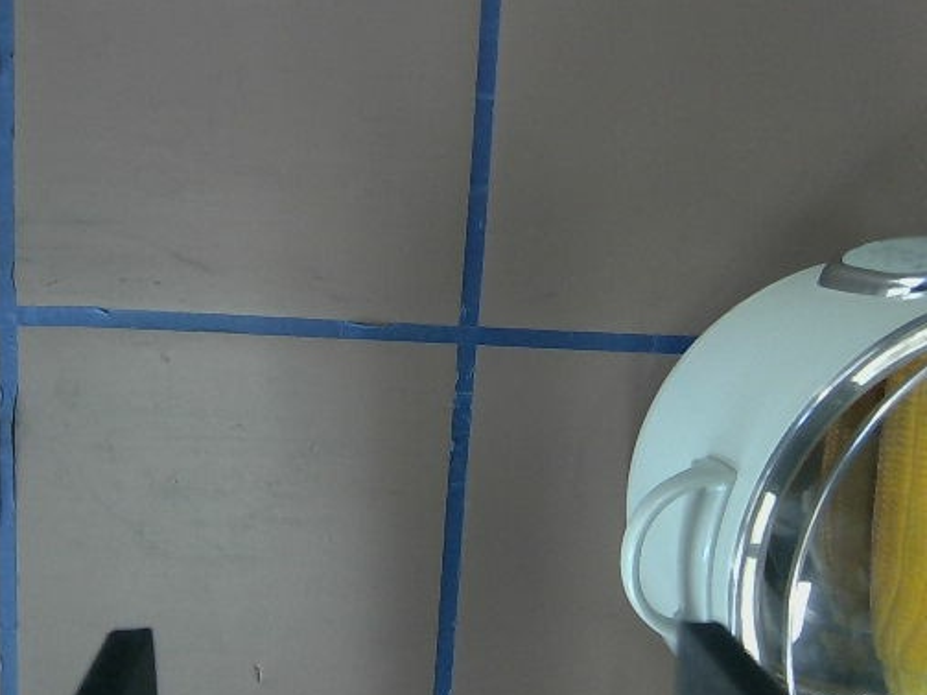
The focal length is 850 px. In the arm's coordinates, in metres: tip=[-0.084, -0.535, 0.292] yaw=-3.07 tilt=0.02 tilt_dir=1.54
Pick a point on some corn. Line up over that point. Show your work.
Corn: pixel (900, 500)
Spot straight below the gripper: (367, 377)
Error right in the image ≈ 0.242 m
Error up in the image ≈ -0.049 m
Image right, in the arm's axes = (cos(yaw), sin(yaw)) = (cos(-3.07), sin(-3.07)) = (-0.997, -0.072)
Image up, in the arm's axes = (-sin(yaw), cos(yaw)) = (0.072, -0.997)
Move = error right × image right + error up × image up = 0.242 × (-0.997, -0.072) + (-0.049) × (0.072, -0.997) = (-0.245, 0.031) m
Goal = tip + move = (-0.084, -0.535) + (-0.245, 0.031) = (-0.329, -0.504) m
Length of the move = √((-0.245)² + 0.031²) = 0.247 m
Lined up already (within 0.02 m)? 0.247 ≥ 0.02, so no
